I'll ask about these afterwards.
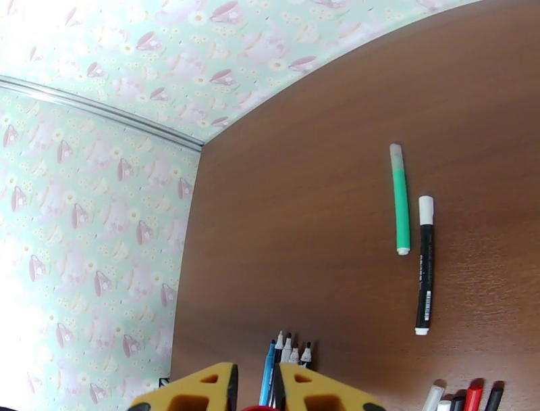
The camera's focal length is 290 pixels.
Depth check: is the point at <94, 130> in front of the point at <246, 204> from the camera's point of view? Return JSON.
{"result": false}
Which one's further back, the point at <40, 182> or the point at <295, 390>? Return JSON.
{"result": "point at <40, 182>"}
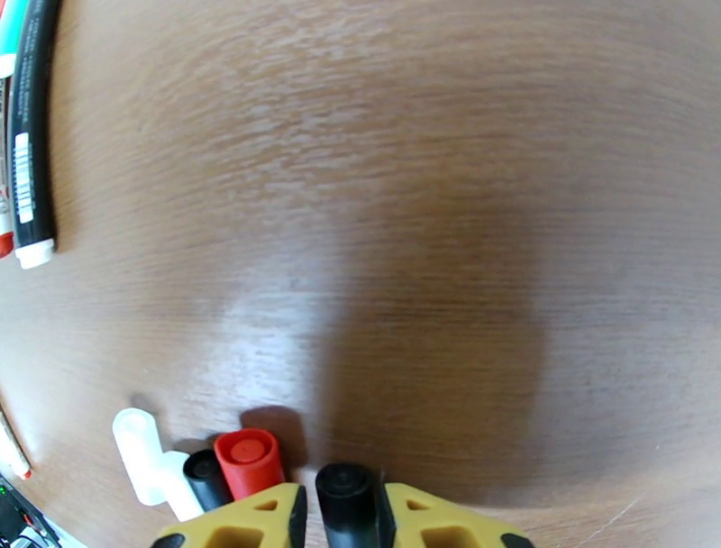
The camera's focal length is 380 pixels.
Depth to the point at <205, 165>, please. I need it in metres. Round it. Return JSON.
{"result_m": 0.08}
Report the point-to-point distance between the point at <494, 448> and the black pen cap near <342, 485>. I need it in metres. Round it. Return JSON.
{"result_m": 0.04}
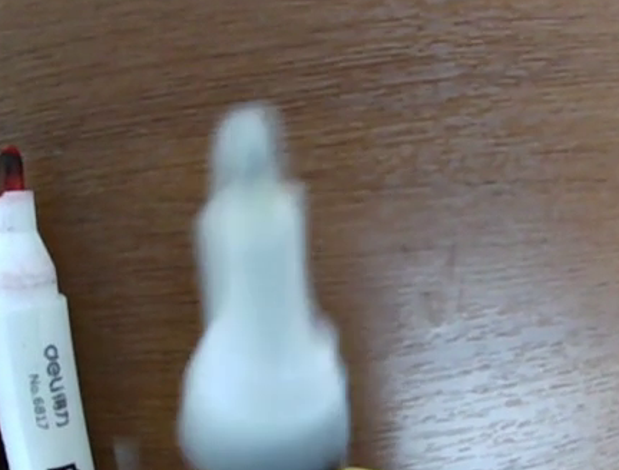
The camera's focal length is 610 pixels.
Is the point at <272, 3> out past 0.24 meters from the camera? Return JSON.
{"result": false}
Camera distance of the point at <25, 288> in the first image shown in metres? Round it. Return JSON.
{"result_m": 0.51}
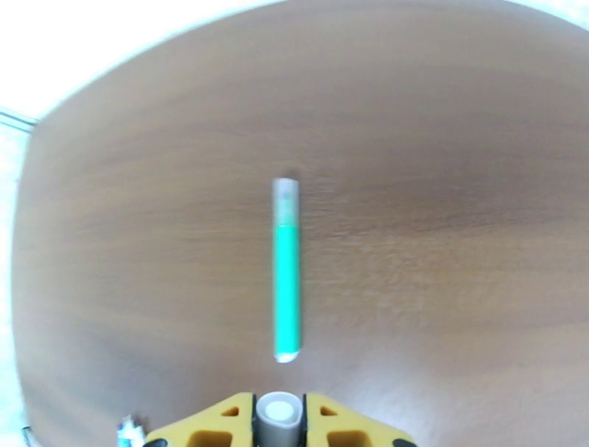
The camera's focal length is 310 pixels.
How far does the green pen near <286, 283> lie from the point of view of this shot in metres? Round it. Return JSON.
{"result_m": 0.22}
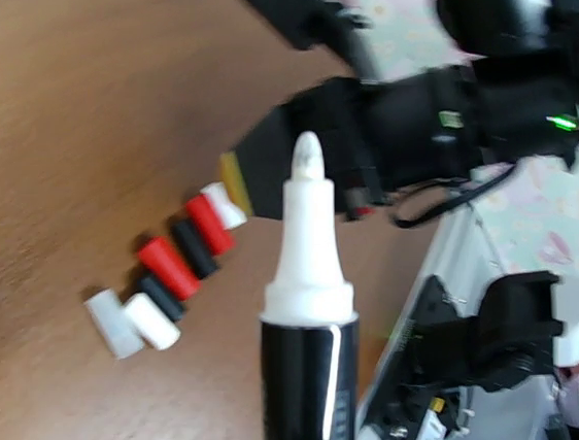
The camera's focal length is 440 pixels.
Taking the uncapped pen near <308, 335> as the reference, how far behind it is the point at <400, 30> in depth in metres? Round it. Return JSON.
{"result_m": 0.50}
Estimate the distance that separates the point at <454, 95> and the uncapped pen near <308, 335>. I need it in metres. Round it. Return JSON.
{"result_m": 0.17}
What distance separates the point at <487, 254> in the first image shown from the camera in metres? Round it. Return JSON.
{"result_m": 0.21}
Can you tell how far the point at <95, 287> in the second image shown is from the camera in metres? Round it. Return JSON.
{"result_m": 0.10}
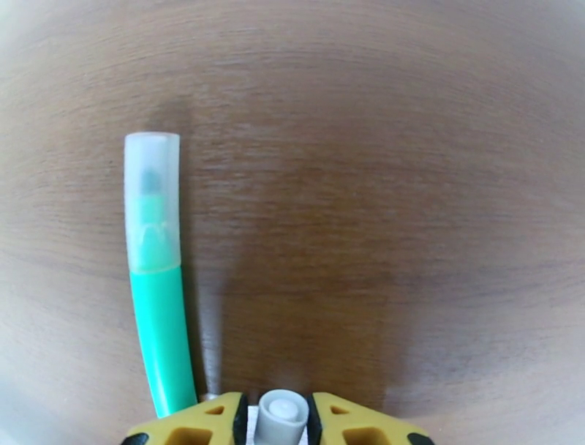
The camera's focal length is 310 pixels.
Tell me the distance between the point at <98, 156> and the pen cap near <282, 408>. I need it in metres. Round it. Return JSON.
{"result_m": 0.10}
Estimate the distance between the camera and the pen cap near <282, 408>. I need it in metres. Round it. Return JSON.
{"result_m": 0.08}
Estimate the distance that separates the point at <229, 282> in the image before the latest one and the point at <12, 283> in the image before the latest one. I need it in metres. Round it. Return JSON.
{"result_m": 0.14}
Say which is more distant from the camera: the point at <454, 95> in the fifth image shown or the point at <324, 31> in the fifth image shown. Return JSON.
{"result": "point at <324, 31> in the fifth image shown"}
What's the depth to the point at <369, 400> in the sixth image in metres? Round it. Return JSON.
{"result_m": 0.09}
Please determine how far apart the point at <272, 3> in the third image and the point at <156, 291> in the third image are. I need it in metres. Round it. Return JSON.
{"result_m": 0.05}
